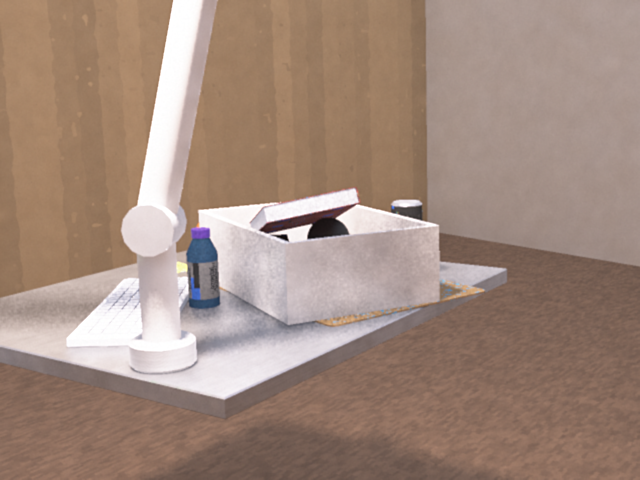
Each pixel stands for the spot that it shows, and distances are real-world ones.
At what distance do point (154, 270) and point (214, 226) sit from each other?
0.452m

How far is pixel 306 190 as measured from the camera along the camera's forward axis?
17.818 feet

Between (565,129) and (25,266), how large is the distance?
9.544ft

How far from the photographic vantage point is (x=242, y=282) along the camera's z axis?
4.951 ft

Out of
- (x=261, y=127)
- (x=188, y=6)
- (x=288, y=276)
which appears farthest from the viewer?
(x=261, y=127)

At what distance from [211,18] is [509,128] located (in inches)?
177.01

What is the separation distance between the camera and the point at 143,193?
114.6cm

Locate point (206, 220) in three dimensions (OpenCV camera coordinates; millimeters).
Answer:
(-198, -34, 1638)

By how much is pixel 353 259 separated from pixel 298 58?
403.3 centimetres

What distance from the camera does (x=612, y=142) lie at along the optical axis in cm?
488.5

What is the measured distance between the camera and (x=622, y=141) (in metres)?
4.837

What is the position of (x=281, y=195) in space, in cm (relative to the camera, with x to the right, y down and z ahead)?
(-21.9, -25.3, 532.6)

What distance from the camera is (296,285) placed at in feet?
4.440

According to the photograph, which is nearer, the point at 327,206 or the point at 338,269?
the point at 338,269

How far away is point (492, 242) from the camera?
5.615m

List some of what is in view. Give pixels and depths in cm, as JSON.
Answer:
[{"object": "bottle", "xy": [202, 270], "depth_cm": 146.3}]

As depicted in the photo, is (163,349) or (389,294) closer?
(163,349)

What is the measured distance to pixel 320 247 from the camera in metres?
1.361
